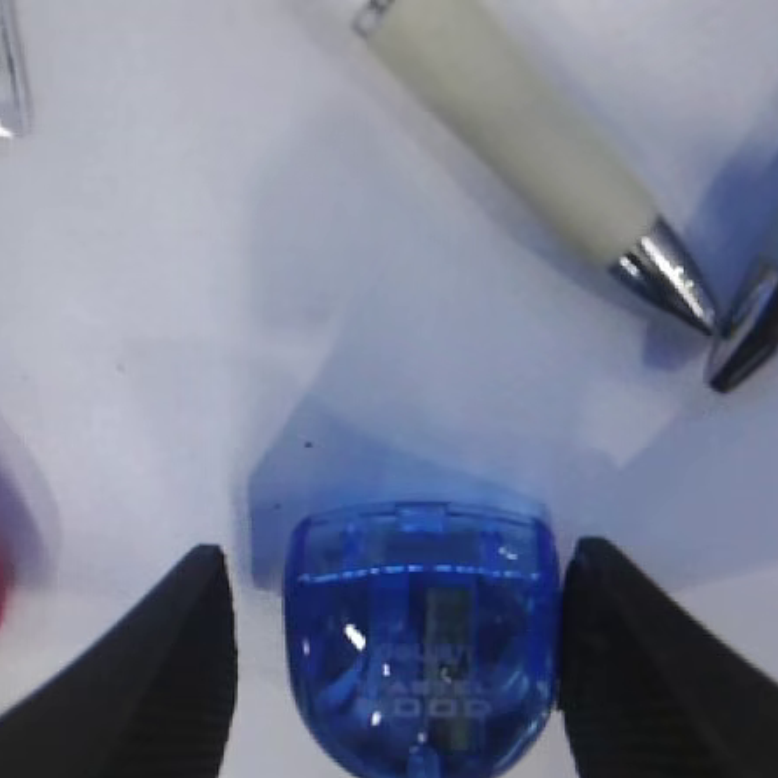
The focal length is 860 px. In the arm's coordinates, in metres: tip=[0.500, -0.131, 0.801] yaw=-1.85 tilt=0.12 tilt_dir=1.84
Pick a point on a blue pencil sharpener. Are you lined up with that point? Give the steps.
Blue pencil sharpener: pixel (420, 607)
Going straight down, the gripper lands at: (390, 565)
Offset right in the image ≈ 0.004 m
Offset up in the image ≈ 0.004 m
Image right, in the arm's axes = (cos(yaw), sin(yaw)) = (cos(-1.85), sin(-1.85)) = (-0.276, -0.961)
Image up, in the arm's axes = (-sin(yaw), cos(yaw)) = (0.961, -0.276)
Move = offset right × image right + offset up × image up = 0.004 × (-0.276, -0.961) + 0.004 × (0.961, -0.276) = (0.003, -0.005) m
Target = tip + move = (0.500, -0.131) + (0.003, -0.005) = (0.503, -0.136) m
Distance to move = √(0.003² + (-0.005)²) = 0.006 m
Lined up (within 0.02 m)? 0.006 < 0.02, so yes
